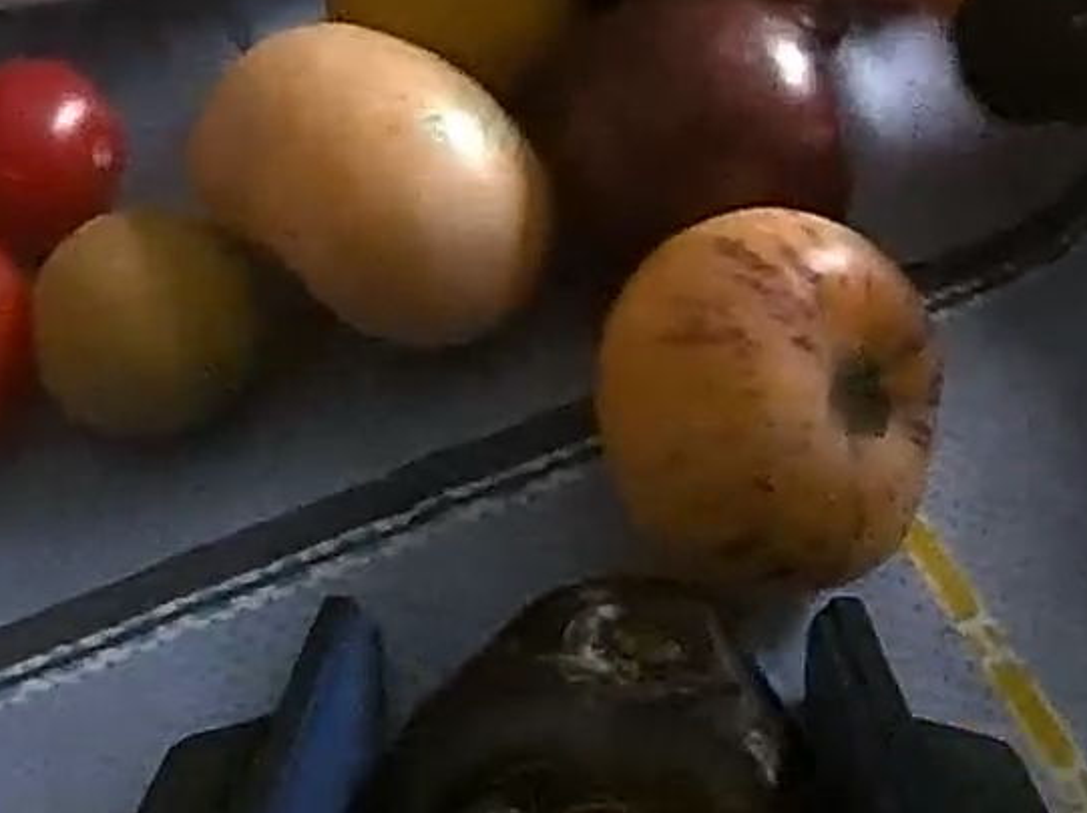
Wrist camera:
Before I do anything, I need to know how wide the pale round fruit seen at <764, 386> is.
[1] 8.9 cm [2] 2.2 cm [3] 5.6 cm [4] 3.5 cm
[4]
Camera-to-pale round fruit seen at <764, 386> range?
[1] 7.3 cm [2] 11.6 cm
[2]
